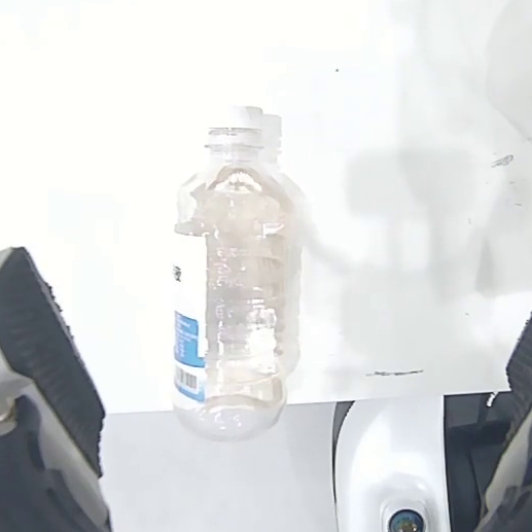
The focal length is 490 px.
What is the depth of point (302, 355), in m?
0.319
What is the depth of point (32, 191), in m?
0.311
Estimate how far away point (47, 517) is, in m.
0.069
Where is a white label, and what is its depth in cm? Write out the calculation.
Location: (189, 250)
Edge pixels: (189, 235), (189, 400)
Span in pixels = 400 − 235 = 165 px
Physical span ≈ 8.9 cm
Depth = focal length × physical span ÷ span in pixels = 490 × 8.9 ÷ 165 = 26.4 cm
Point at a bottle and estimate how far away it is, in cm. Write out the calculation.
Location: (235, 236)
Edge pixels: (233, 438), (236, 107)
Span in pixels = √((236 − 233)² + (438 − 107)²) = 331 px
Physical span ≈ 19.0 cm
Depth = focal length × physical span ÷ span in pixels = 490 × 19.0 ÷ 331 = 28.1 cm
